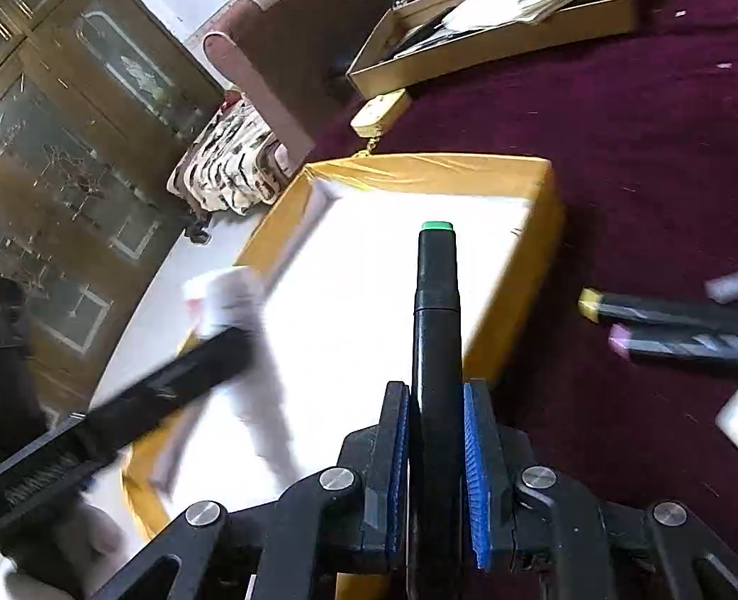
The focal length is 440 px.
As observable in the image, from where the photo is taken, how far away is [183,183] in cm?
220.8

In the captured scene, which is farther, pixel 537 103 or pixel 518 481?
pixel 537 103

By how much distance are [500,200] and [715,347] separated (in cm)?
16.0

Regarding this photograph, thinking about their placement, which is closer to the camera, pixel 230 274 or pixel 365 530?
pixel 365 530

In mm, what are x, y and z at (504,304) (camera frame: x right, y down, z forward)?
(61, 2, 192)

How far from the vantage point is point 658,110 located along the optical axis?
228 millimetres

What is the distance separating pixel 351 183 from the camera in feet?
1.127

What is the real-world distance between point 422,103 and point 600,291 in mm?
281

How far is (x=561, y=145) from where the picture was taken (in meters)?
0.262

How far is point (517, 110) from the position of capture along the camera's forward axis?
30.7 centimetres

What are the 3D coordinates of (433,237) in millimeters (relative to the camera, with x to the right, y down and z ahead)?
(21, -21, 140)

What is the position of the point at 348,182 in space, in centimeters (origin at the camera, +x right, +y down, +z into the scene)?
(-1.8, -9.5, 34.6)

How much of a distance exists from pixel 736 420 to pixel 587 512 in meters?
0.102

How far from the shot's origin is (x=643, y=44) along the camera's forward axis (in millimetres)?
266

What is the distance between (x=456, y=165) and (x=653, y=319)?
0.152 m

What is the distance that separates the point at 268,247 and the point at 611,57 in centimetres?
33.1

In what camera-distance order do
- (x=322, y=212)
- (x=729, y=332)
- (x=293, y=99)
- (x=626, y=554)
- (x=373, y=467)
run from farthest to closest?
(x=293, y=99) → (x=322, y=212) → (x=729, y=332) → (x=373, y=467) → (x=626, y=554)

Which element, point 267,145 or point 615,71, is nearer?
point 615,71

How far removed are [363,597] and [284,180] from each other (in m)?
1.678

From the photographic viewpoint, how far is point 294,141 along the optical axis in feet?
4.692

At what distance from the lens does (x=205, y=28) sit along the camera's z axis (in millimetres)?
2436

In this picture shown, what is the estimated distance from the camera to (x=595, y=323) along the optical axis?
0.614 ft

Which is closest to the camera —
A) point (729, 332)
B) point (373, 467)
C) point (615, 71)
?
point (373, 467)
